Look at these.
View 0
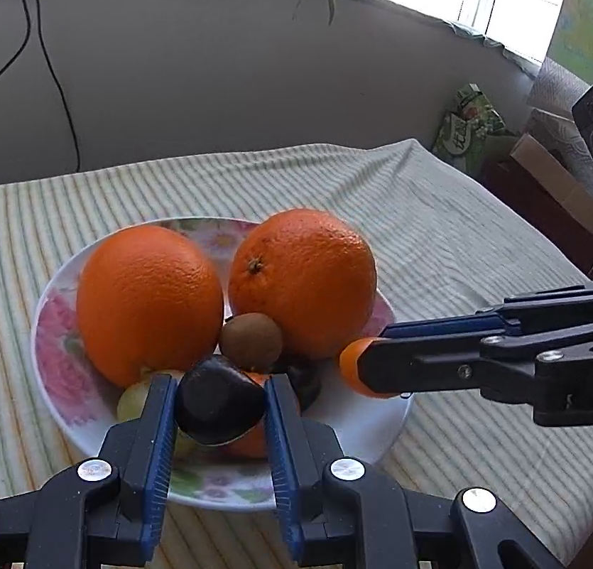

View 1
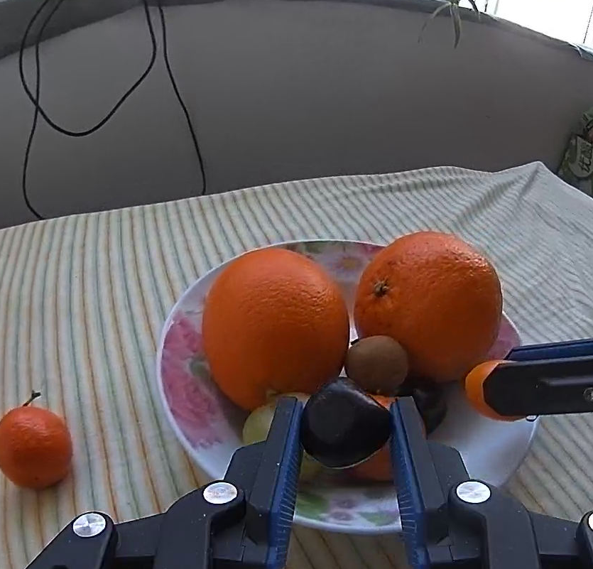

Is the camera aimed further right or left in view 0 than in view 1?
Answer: right
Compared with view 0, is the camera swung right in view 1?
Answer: no
